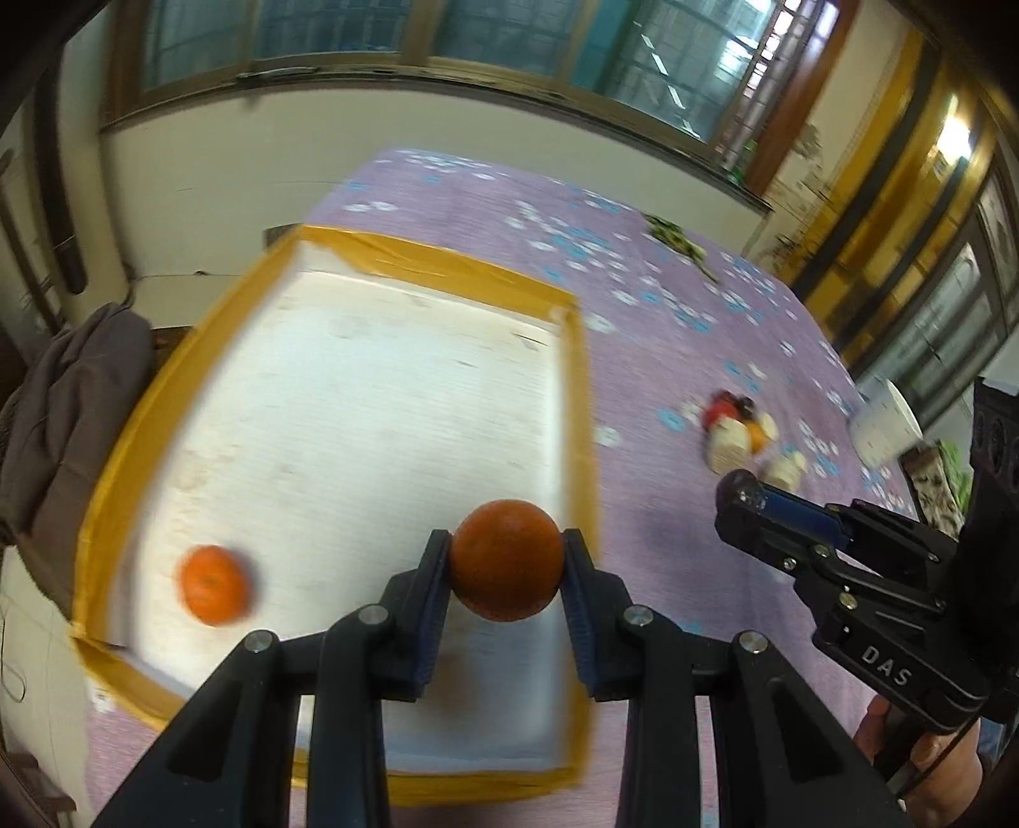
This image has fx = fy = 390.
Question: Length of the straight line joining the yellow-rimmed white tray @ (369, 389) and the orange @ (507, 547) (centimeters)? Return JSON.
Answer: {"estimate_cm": 16.3}

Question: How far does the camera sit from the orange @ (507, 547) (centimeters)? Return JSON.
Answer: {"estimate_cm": 9.8}

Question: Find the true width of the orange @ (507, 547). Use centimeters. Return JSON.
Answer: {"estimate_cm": 3.1}

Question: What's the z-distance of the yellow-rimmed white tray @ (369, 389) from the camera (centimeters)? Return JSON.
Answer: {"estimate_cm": 22.6}

